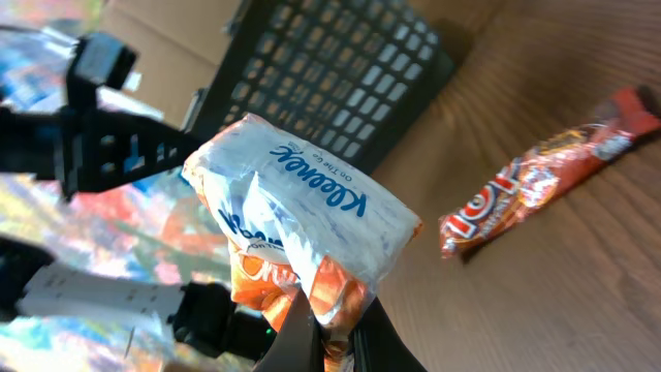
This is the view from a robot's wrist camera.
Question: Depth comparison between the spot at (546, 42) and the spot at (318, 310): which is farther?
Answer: The spot at (546, 42)

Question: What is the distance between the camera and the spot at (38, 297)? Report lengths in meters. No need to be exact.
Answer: 0.43 m

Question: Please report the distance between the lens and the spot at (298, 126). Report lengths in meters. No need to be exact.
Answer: 0.48 m

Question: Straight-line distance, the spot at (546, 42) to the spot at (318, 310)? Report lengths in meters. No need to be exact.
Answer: 0.38 m

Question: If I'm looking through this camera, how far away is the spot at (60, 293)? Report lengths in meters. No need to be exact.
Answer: 0.44 m

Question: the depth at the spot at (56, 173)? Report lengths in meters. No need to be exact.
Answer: 0.26 m

